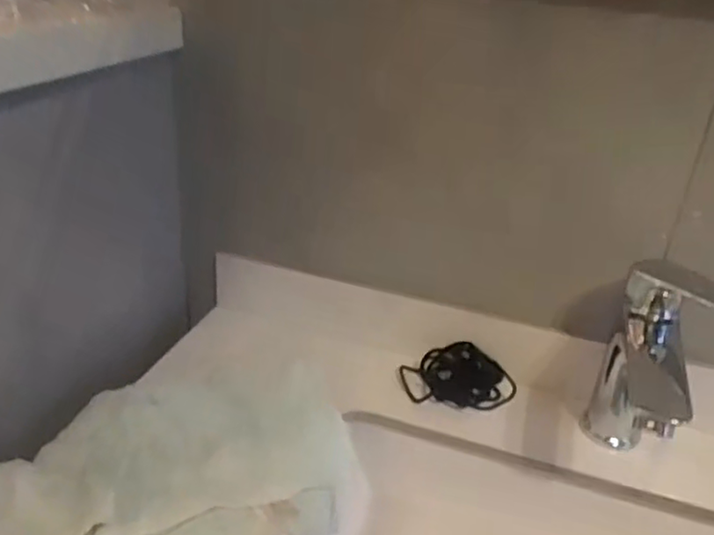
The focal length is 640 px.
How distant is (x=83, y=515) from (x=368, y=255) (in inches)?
12.90

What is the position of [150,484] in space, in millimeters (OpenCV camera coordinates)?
(-143, 151, 443)

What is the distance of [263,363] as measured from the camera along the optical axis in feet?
1.886

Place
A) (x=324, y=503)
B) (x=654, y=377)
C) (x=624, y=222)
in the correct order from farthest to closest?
(x=624, y=222), (x=324, y=503), (x=654, y=377)

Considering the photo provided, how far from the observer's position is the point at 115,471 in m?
0.444

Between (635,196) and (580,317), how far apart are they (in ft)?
0.374

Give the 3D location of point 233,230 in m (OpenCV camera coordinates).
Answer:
(-0.125, -0.038, 0.646)

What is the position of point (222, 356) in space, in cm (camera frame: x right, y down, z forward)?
(-12.3, 8.2, 58.5)

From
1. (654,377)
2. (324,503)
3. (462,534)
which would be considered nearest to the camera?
(654,377)

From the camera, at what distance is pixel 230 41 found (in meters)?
0.576

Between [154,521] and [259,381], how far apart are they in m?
0.157

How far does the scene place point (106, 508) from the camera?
1.367 feet

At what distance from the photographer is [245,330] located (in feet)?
2.045

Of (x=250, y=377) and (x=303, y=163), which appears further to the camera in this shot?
(x=303, y=163)

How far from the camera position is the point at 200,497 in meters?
0.441

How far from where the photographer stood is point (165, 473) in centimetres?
45.5

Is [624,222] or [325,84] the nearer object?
[624,222]

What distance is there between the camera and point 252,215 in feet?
2.089

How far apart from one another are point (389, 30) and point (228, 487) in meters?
0.393

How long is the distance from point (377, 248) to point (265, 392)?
0.571 feet

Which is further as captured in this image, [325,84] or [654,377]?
[325,84]

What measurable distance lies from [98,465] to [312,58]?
0.382 metres

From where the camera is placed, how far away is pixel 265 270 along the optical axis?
637 millimetres
